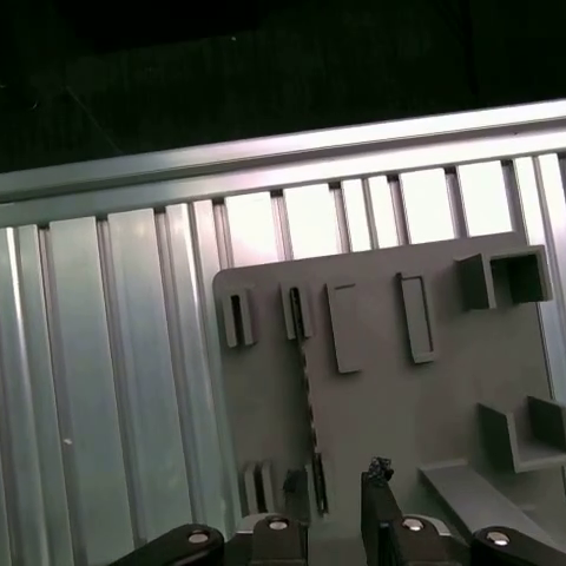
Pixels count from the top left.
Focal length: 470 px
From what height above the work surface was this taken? 0.310 m
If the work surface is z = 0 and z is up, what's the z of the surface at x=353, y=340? 0.016 m
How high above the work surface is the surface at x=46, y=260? 0.000 m
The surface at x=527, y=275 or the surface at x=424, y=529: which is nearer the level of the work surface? the surface at x=527, y=275
